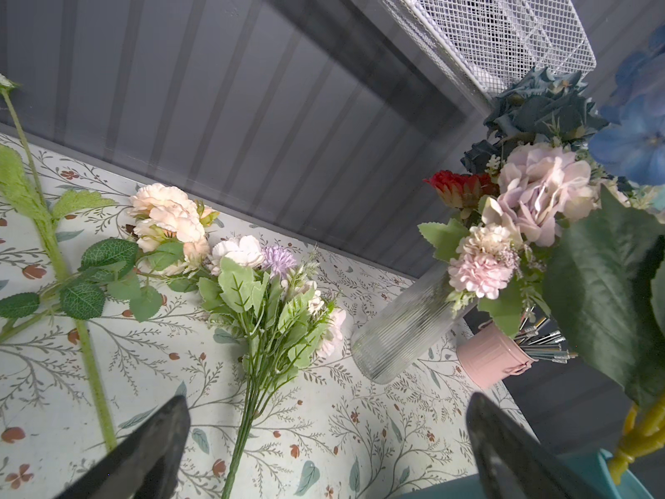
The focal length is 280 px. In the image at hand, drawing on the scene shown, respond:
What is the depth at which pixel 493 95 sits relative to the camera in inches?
13.90

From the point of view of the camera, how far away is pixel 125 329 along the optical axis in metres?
0.265

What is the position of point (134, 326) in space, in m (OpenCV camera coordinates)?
(-0.197, 0.071, 0.272)

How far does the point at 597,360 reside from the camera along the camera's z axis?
173mm

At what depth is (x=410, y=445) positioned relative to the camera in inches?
14.79

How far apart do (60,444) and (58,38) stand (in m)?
0.395

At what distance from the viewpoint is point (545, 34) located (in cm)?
37.6

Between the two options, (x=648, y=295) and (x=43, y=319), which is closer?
(x=648, y=295)

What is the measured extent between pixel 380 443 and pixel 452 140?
1.586 ft

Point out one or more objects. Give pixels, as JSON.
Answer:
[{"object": "ribbed glass vase", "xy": [407, 328]}]

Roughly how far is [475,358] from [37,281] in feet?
2.179

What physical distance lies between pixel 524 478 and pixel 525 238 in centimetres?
18.8

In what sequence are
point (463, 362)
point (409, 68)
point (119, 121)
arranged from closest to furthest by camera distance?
point (119, 121) → point (409, 68) → point (463, 362)

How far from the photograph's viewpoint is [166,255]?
0.982 ft

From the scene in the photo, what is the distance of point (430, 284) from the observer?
14.64 inches

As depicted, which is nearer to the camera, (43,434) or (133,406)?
(43,434)

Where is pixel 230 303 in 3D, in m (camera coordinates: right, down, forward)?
(-0.109, 0.054, 0.296)

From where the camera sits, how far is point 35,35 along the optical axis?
0.307 m
